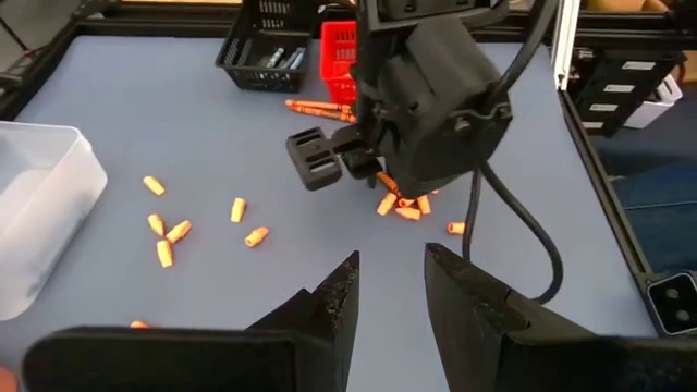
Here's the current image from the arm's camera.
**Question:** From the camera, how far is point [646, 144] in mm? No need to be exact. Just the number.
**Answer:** 807

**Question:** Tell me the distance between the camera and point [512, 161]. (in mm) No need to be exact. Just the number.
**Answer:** 413

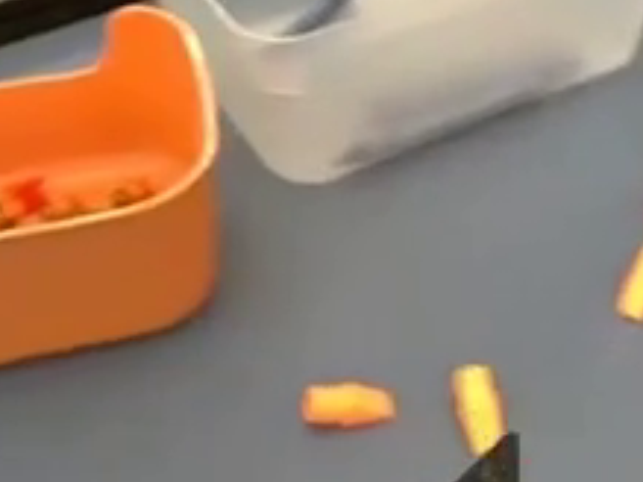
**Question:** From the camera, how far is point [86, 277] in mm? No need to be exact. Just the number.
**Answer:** 275

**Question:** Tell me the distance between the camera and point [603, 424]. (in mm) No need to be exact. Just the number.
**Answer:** 265

